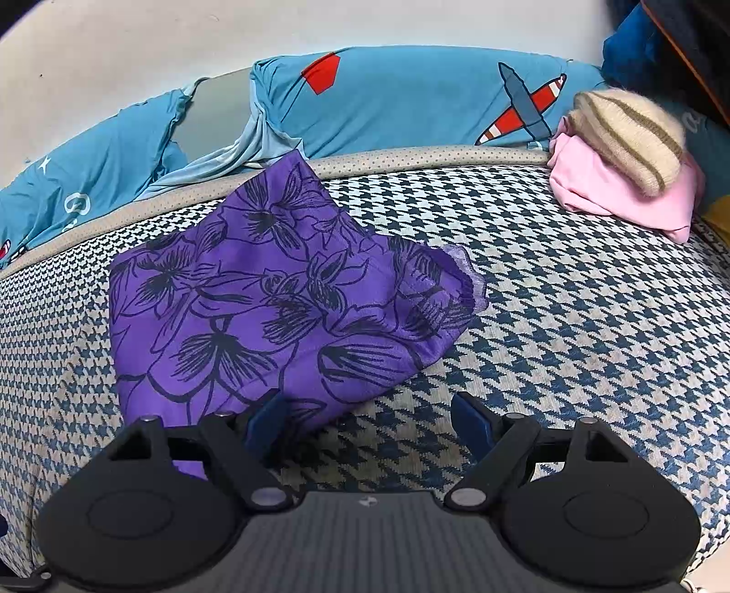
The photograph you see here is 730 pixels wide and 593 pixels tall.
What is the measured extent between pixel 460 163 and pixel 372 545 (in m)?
0.467

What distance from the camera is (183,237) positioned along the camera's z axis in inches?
10.91

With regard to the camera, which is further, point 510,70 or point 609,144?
point 510,70

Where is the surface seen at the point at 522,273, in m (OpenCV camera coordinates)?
(0.134, -0.036, 0.274)

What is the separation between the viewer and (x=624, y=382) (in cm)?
19.4

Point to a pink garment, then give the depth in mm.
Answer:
(612, 192), 310 mm

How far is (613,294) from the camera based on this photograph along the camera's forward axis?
246mm

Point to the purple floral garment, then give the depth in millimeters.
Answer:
[283, 310], 213 millimeters

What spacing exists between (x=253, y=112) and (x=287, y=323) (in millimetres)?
349

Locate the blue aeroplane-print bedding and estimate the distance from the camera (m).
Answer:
(411, 101), 0.401 m

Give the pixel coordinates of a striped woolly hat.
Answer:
[630, 137]

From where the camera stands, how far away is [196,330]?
19.4 centimetres

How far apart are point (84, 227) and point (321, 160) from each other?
17.08 inches

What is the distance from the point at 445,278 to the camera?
240 millimetres

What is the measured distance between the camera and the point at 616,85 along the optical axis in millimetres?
340

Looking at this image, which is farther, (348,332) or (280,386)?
(348,332)

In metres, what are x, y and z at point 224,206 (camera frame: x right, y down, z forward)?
(-0.128, -0.098, 0.277)

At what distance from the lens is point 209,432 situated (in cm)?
7.7

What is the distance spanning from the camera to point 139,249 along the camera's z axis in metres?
0.256

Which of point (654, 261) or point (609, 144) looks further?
point (609, 144)

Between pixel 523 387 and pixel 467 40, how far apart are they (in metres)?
0.518
